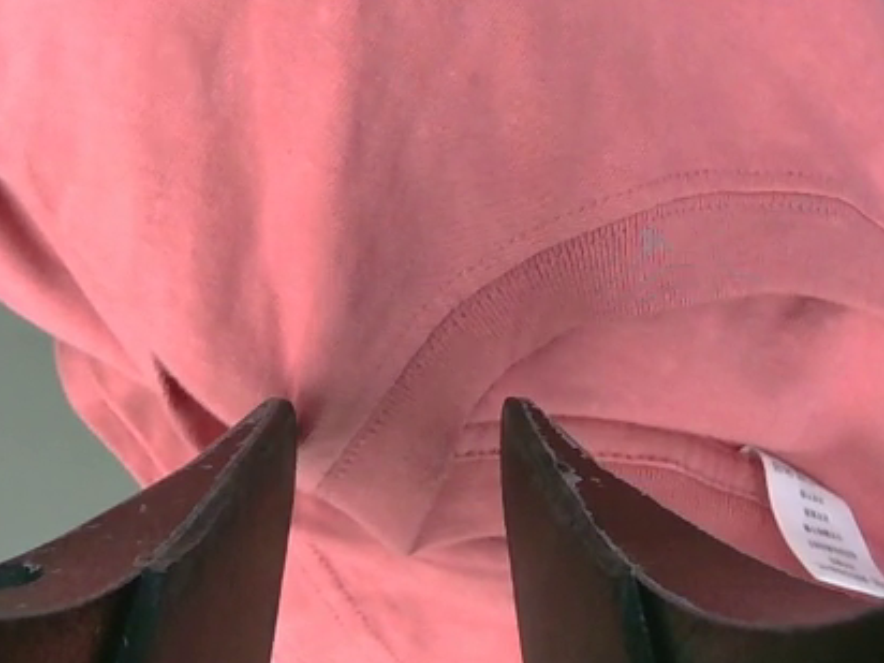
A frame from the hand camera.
**Question:** Poking the white neck label @ x=814, y=518 so it moves away from the image's vertical centre line: left or right side?
**Answer:** left

**Question:** To blur out the white neck label @ x=814, y=518 for privacy, which half of the image can stay sharp, right or left?
**Answer:** left

